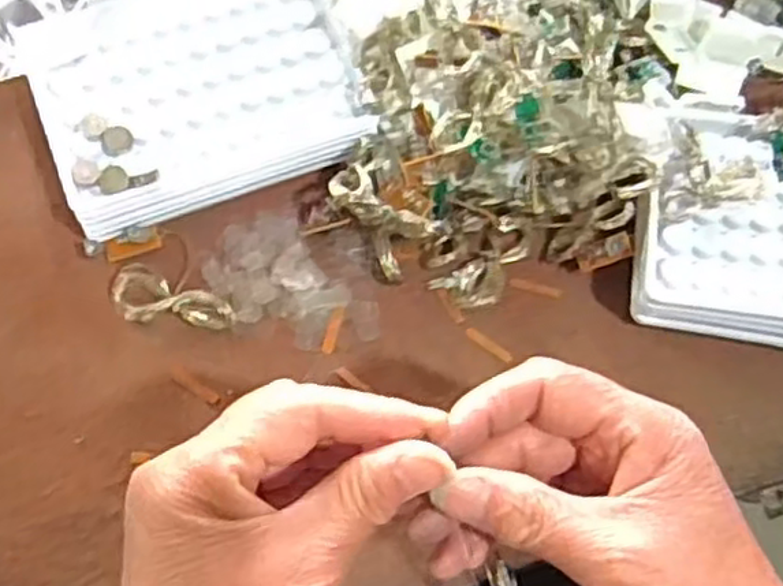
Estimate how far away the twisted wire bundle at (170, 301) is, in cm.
35.7
